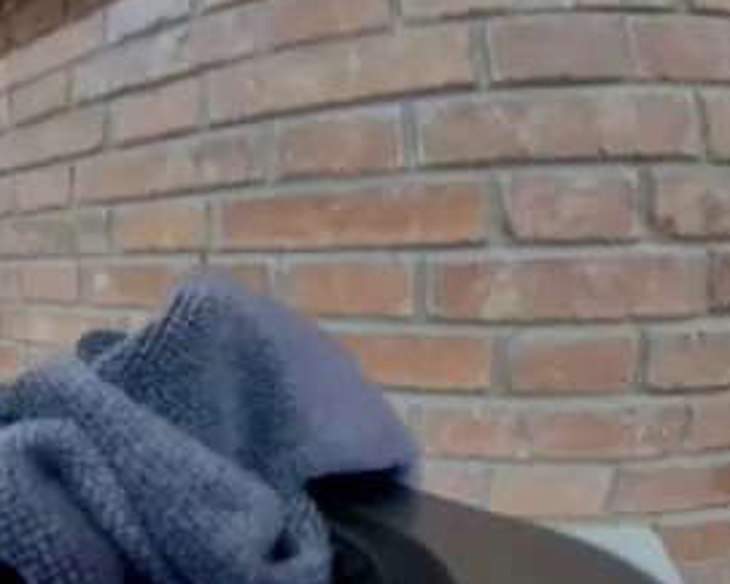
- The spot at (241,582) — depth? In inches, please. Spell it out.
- Two inches.
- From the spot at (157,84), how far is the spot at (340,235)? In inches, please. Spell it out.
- Ten inches.
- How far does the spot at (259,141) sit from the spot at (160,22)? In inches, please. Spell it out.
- Seven inches.
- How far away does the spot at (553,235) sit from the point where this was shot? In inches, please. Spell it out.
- Thirteen inches.
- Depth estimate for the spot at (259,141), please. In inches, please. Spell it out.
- Thirteen inches.
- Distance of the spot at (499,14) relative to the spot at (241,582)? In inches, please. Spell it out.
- Fifteen inches.
